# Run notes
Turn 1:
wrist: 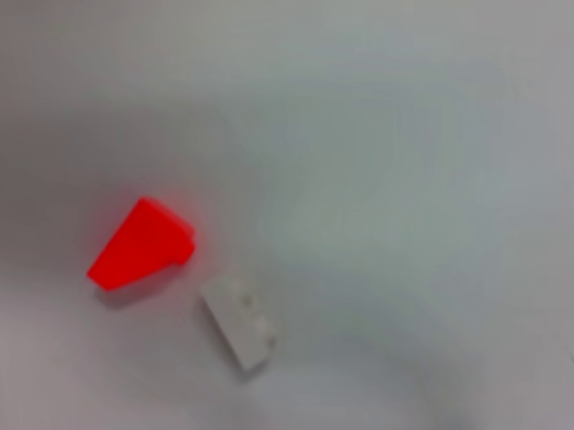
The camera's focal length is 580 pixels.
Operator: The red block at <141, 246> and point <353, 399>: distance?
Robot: 3.5 in
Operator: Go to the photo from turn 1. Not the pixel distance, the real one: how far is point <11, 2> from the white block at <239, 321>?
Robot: 5.4 in
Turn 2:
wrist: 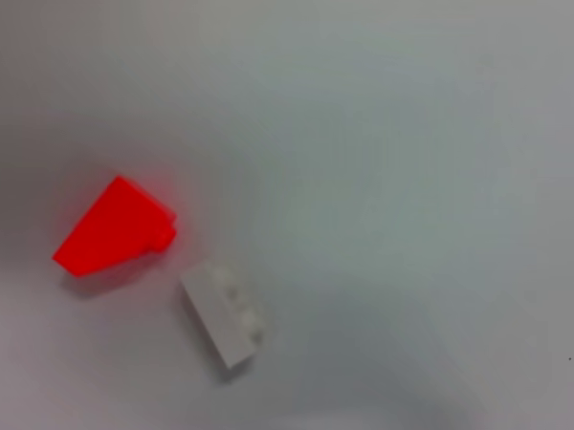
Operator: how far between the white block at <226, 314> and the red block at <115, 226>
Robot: 1.7 in
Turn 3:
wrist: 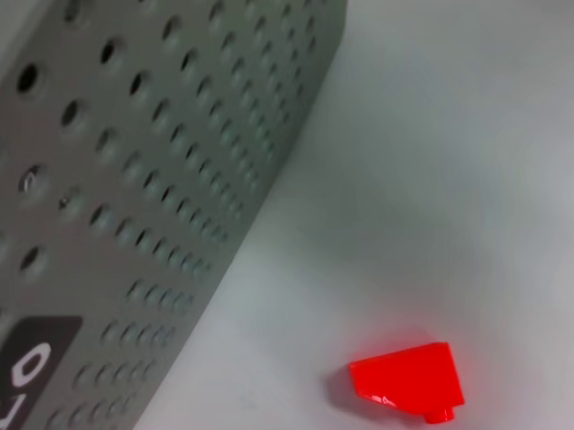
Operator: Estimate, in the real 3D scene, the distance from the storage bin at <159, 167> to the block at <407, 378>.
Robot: 4.3 in
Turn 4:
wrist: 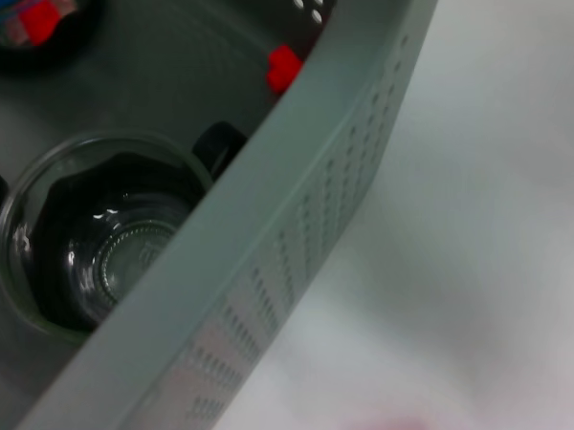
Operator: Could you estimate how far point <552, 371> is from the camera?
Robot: 8.7 in
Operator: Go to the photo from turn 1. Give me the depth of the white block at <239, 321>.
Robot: 7.5 in
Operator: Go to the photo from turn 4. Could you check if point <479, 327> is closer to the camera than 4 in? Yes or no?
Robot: no
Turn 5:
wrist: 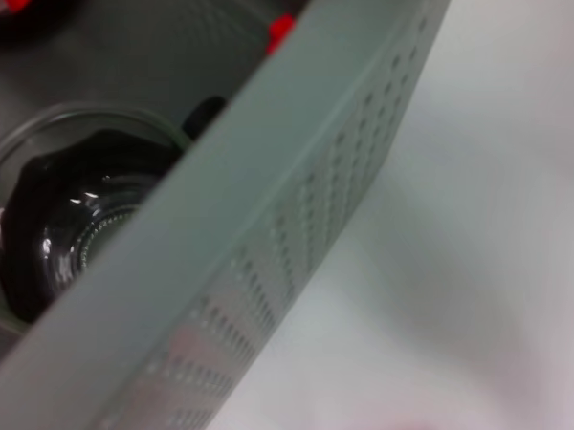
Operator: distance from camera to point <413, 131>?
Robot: 9.0 in
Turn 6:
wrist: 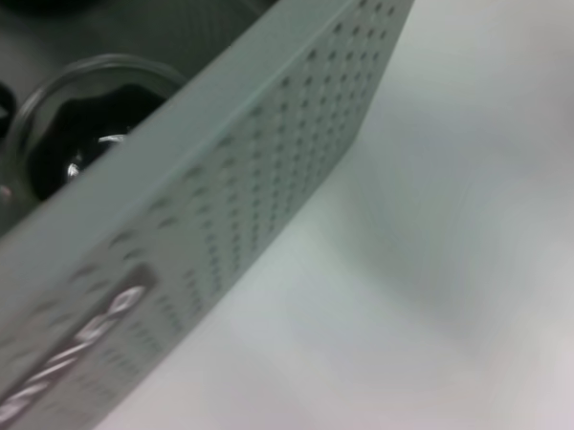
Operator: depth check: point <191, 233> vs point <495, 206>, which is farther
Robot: point <495, 206>
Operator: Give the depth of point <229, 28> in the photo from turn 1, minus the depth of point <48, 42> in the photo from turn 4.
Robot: -2.5 in
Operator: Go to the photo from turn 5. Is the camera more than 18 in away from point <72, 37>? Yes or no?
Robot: no
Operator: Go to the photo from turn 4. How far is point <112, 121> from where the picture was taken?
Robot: 10.3 in
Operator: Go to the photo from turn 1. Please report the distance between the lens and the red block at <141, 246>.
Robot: 7.6 in
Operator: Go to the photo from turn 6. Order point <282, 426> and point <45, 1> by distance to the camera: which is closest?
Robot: point <282, 426>
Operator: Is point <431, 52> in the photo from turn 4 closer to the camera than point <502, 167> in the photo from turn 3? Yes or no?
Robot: no
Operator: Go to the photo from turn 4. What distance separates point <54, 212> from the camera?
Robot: 8.4 in
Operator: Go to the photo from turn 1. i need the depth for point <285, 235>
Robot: 8.0 in
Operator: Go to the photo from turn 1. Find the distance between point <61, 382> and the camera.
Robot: 8.3 in
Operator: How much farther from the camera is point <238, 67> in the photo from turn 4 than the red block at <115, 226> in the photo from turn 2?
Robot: 3.7 in
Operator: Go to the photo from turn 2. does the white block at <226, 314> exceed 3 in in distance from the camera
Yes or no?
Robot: yes
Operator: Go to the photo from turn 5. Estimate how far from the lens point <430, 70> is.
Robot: 9.3 in
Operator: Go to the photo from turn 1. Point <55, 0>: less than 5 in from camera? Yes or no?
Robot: no
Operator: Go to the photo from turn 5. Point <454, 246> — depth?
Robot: 8.4 in
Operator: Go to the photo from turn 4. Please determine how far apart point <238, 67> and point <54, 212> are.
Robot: 4.2 in
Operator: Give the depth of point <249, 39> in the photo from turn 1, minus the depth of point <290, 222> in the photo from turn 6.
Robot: -2.3 in
